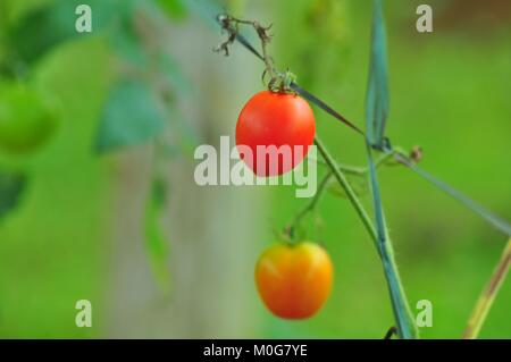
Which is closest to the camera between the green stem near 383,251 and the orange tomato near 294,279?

green stem

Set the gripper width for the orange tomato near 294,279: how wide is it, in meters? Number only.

0.034

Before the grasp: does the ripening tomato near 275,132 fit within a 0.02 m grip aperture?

No

